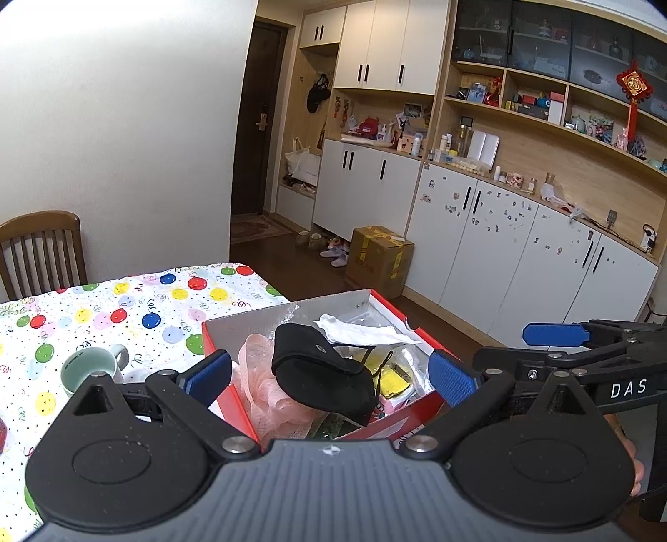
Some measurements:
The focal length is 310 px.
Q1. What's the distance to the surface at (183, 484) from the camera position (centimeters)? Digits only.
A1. 4.3

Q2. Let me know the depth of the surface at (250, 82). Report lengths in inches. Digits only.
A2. 104.1

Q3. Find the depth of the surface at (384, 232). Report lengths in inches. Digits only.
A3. 87.1

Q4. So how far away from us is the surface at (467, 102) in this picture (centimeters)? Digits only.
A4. 166.0

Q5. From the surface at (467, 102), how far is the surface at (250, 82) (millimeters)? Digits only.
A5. 2142

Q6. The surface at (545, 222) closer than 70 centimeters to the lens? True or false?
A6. false

